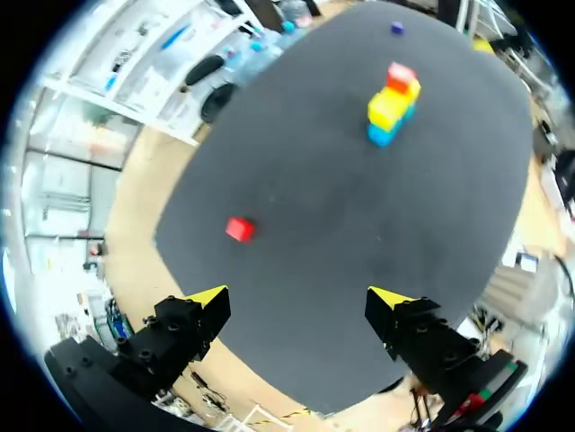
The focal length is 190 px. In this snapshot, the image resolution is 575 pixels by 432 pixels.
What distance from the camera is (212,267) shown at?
0.355m

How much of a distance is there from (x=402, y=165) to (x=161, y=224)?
57.3cm

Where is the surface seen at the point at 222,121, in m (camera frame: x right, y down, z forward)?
(-0.177, -0.234, 0.383)

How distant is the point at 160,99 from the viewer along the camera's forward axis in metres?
0.852

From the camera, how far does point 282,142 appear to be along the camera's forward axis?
32.9 centimetres

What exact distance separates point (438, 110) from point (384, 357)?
0.465 metres

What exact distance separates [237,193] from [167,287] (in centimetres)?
168.7

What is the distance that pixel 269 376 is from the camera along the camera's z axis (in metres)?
0.299

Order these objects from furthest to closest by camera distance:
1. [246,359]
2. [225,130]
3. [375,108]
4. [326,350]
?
[225,130], [246,359], [326,350], [375,108]

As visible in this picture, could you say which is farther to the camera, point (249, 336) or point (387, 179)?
point (249, 336)

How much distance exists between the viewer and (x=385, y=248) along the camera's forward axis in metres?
0.261

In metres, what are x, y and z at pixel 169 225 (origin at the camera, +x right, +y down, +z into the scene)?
(-0.328, 0.014, 0.409)

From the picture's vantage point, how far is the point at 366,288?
0.871 ft

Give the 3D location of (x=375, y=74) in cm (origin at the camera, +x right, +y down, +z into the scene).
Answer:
(16.3, -30.2, 28.1)

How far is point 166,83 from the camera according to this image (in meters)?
0.810

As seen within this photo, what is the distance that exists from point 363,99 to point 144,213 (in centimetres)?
230.2

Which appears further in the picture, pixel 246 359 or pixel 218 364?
pixel 218 364

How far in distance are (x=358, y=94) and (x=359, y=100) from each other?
0.017 meters

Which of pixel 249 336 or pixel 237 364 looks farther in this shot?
pixel 237 364

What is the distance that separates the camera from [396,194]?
262 millimetres

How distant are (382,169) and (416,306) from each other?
25.1 centimetres

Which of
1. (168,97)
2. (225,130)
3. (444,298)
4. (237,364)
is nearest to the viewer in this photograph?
(444,298)

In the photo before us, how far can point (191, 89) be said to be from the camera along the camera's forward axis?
0.985 m
